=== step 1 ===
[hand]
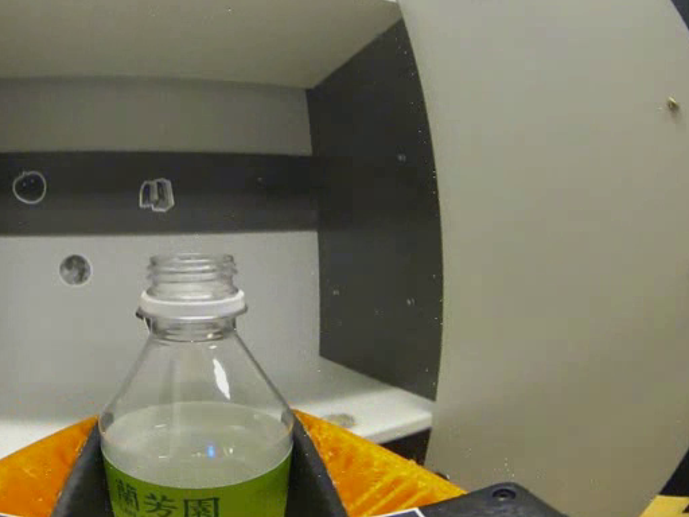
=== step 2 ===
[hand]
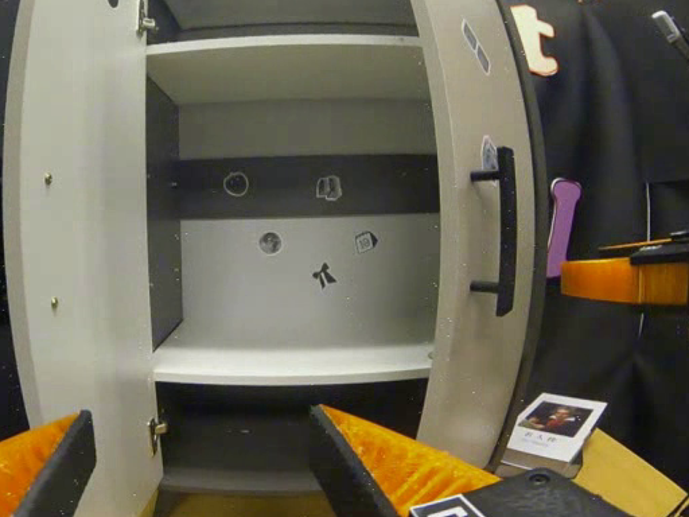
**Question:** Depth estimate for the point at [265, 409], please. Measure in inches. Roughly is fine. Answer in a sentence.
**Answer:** Its depth is about 29 inches.

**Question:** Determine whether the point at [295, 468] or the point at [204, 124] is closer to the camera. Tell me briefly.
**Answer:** Looks like the point at [295, 468].

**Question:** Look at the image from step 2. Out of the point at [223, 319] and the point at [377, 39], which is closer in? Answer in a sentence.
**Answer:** The point at [377, 39] is closer.

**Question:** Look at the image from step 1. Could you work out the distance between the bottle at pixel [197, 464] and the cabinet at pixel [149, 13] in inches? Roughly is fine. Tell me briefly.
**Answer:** Best guess: 16 inches.

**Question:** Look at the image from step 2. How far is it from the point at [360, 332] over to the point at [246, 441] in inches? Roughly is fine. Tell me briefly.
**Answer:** ~10 inches

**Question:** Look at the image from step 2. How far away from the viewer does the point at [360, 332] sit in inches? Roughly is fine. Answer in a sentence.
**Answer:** Its depth is about 27 inches.

